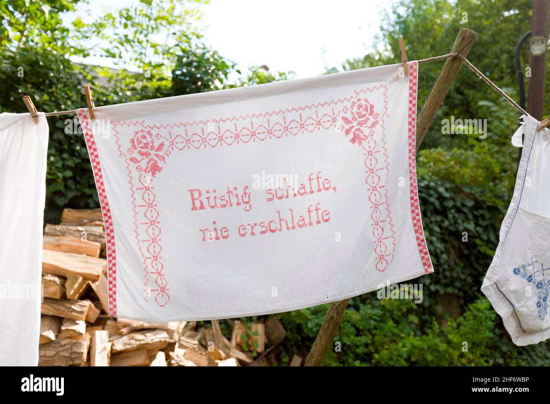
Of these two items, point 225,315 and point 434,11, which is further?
point 434,11

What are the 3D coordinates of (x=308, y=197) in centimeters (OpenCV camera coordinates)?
(16, -2, 205)

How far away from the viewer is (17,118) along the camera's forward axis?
6.89 ft

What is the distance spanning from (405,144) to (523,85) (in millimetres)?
3535

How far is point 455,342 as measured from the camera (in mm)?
4395

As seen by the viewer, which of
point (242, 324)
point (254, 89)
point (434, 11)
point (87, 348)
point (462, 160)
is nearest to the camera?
point (254, 89)

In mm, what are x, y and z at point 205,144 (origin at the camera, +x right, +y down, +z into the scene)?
(-329, -271, 2068)

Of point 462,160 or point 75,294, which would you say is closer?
point 75,294

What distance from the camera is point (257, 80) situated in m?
5.81

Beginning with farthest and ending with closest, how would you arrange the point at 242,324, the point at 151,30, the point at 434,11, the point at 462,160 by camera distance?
1. the point at 434,11
2. the point at 151,30
3. the point at 462,160
4. the point at 242,324

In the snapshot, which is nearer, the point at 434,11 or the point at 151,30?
the point at 151,30

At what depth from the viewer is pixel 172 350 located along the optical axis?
3504mm

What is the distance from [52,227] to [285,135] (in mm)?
2392

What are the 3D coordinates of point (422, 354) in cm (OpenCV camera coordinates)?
(144, 149, 429)

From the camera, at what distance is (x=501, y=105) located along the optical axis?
5371 mm

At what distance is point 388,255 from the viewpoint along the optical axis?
2.05 m

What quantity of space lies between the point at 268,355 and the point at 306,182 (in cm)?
300

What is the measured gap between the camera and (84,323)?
312 centimetres

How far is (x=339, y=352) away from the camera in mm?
4465

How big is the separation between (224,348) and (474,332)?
8.29 feet

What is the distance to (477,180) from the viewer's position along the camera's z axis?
5.47 metres

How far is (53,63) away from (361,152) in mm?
3680

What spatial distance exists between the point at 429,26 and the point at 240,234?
35.6 feet
